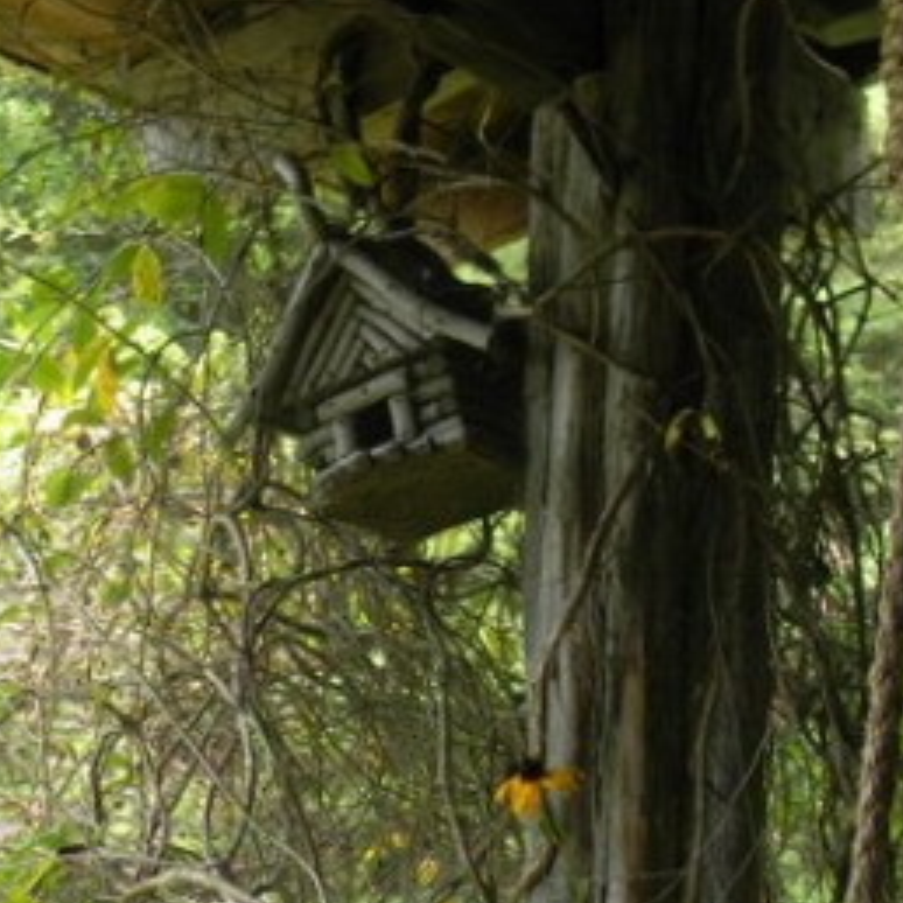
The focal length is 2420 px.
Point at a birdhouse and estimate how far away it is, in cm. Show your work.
Pixel: (397, 390)
Edges: (334, 236), (453, 523)
Size in pixels = √((453 - 334)² + (523 - 236)²) = 311 px
Real size ≈ 19.1 cm
Depth = focal length · real size / size in pixels = 2420 · 19.1 / 311 = 148.6 cm
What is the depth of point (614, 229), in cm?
144.5
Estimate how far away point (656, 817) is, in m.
1.425
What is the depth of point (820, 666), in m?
1.448
